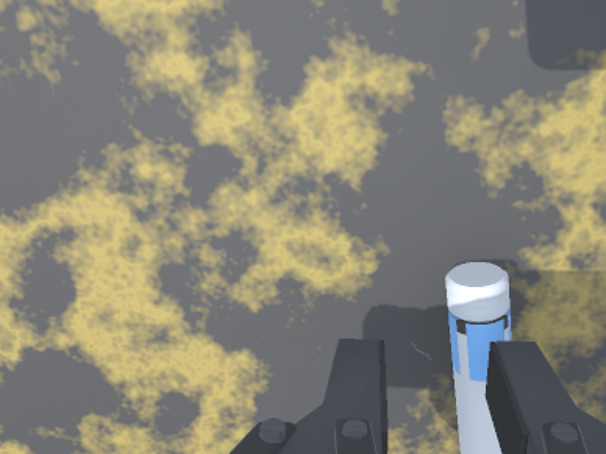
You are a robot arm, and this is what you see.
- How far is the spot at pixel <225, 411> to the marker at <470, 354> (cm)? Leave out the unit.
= 7.5
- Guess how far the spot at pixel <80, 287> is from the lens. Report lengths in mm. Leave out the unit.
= 159
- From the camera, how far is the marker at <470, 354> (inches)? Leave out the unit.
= 5.4
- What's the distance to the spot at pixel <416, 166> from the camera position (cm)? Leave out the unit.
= 13.5
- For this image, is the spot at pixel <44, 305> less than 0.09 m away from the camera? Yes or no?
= no
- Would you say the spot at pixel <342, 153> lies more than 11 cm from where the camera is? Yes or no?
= yes
